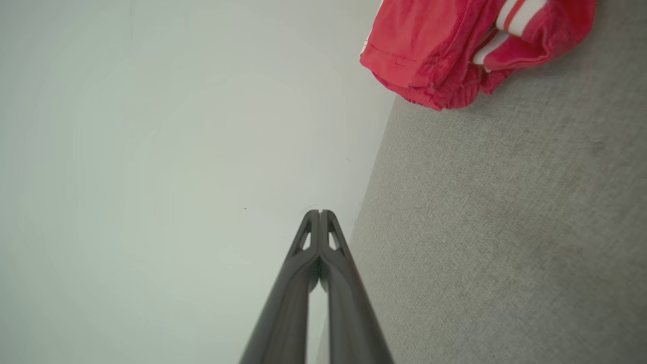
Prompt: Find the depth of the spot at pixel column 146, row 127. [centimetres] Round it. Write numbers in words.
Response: Forty centimetres

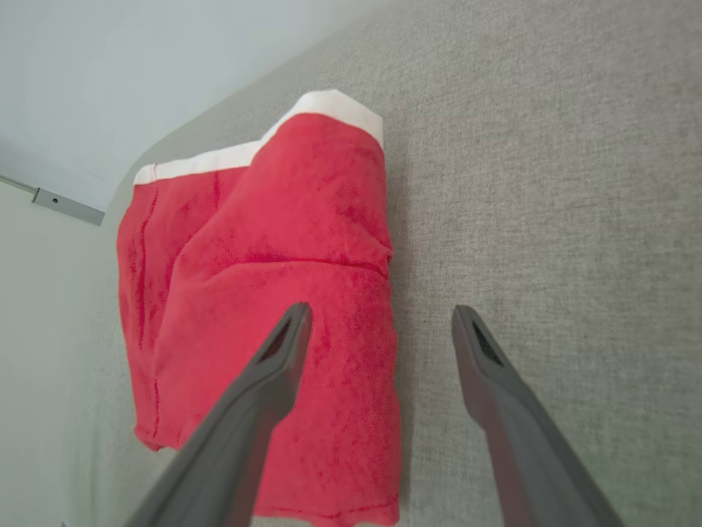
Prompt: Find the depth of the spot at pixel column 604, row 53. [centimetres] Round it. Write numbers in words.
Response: Fourteen centimetres

